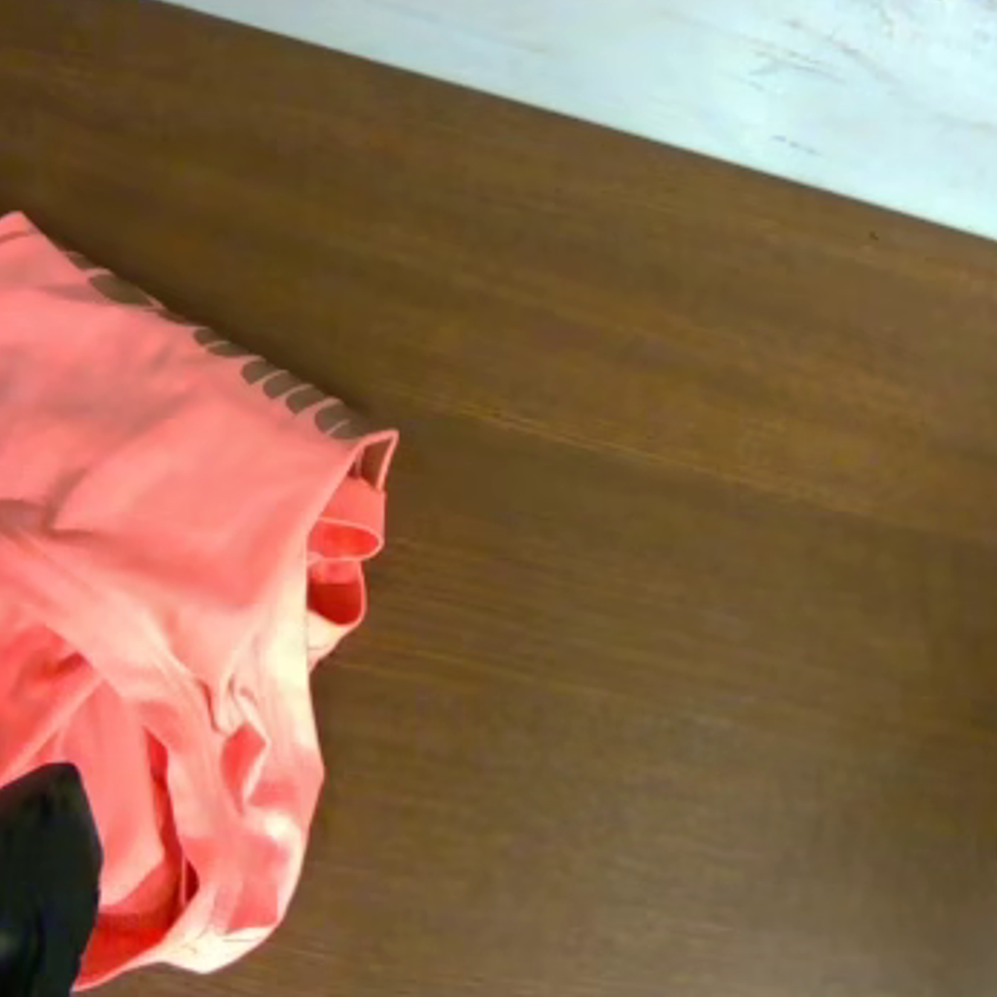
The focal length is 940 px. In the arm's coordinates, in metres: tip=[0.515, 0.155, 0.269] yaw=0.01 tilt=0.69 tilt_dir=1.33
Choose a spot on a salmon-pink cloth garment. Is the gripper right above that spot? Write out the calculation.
Salmon-pink cloth garment: pixel (7, 573)
Spot straight below the gripper: (412, 710)
Gap right in the picture ≈ -0.128 m
Gap up in the picture ≈ 0.042 m
Picture right, in the arm's axes = (cos(yaw), sin(yaw)) = (cos(0.01), sin(0.01)) = (1.000, 0.010)
Picture up, in the arm's axes = (-sin(yaw), cos(yaw)) = (-0.010, 1.000)
Move = gap right · picture right + gap up · picture up = -0.128 · (1.000, 0.010) + 0.042 · (-0.010, 1.000) = (-0.128, 0.041) m
Target = tip + move = (0.515, 0.155) + (-0.128, 0.041) = (0.387, 0.196) m
Distance to move = √((-0.128)² + 0.041²) = 0.134 m
Lined up (within 0.02 m)? 0.134 ≥ 0.02, so no
